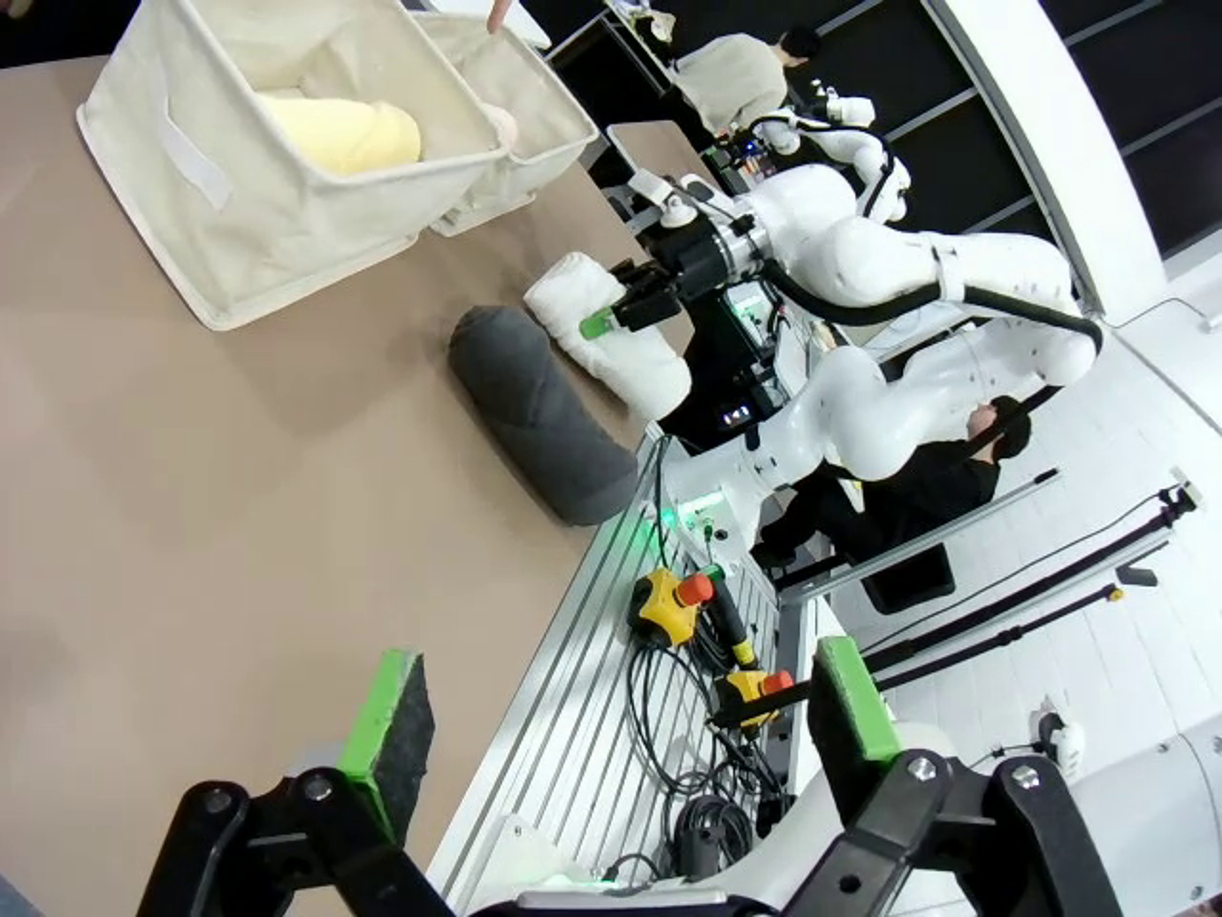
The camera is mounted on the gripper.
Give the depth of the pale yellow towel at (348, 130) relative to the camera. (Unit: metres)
About 0.468 metres.
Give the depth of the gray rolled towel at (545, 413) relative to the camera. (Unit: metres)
About 0.557 metres.
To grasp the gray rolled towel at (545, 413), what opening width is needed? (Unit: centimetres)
About 7.8 centimetres.
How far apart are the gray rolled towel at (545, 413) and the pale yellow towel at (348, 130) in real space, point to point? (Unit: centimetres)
About 27.9 centimetres.
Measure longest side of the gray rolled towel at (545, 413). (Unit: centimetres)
About 21.0 centimetres.
